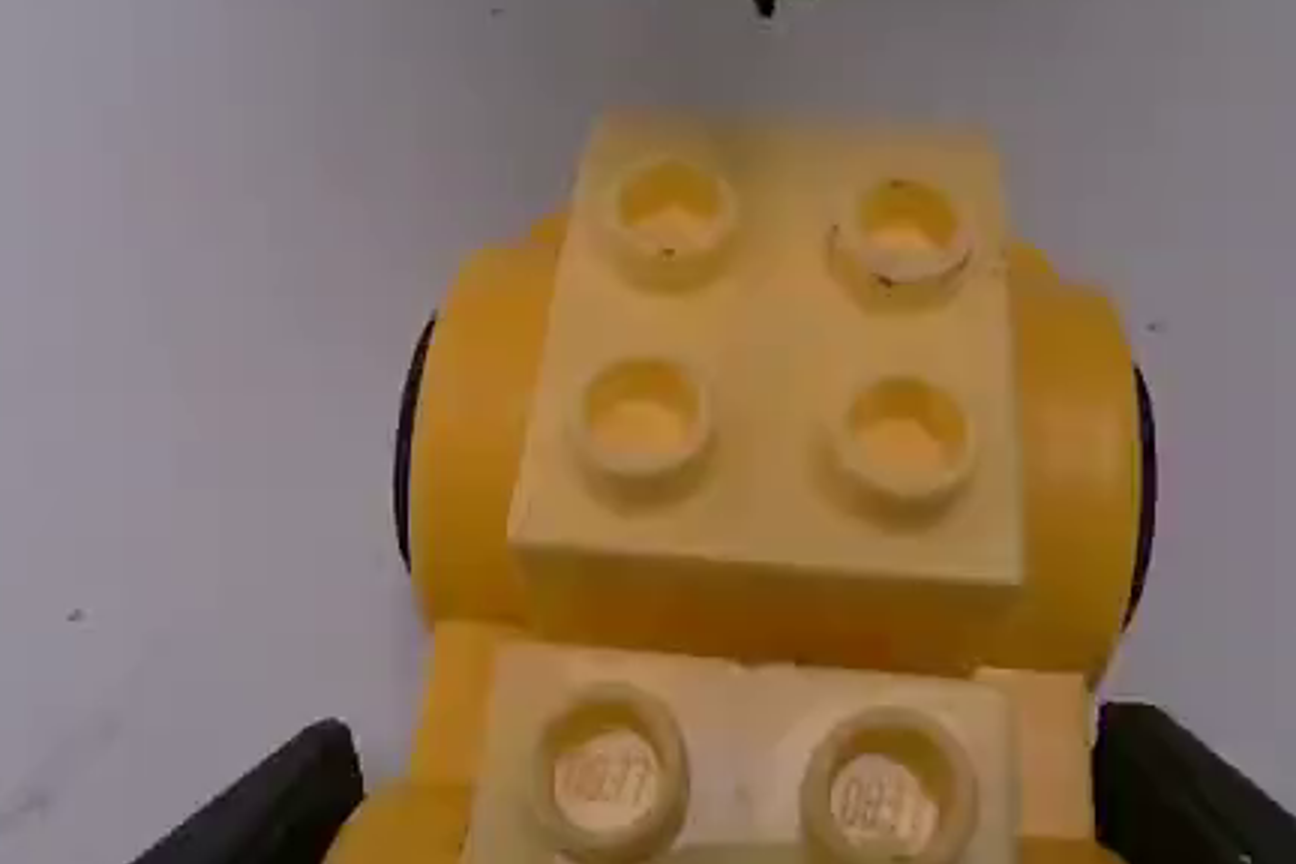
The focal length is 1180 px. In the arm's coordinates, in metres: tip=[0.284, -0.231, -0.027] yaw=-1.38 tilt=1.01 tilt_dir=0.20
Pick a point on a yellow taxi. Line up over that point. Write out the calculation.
Yellow taxi: pixel (775, 469)
Going straight down, the gripper lands at: (730, 781)
Error right in the image ≈ 0.002 m
Error up in the image ≈ 0.013 m
Image right, in the arm's axes = (cos(yaw), sin(yaw)) = (cos(-1.38), sin(-1.38)) = (0.190, -0.982)
Image up, in the arm's axes = (-sin(yaw), cos(yaw)) = (0.982, 0.190)
Move = error right × image right + error up × image up = 0.002 × (0.190, -0.982) + 0.013 × (0.982, 0.190) = (0.013, 0.001) m
New position = tip + move = (0.284, -0.231) + (0.013, 0.001) = (0.297, -0.230) m
Distance to move = √(0.013² + 0.001²) = 0.013 m
Already lined up (within 0.02 m)? 0.013 < 0.02, so yes
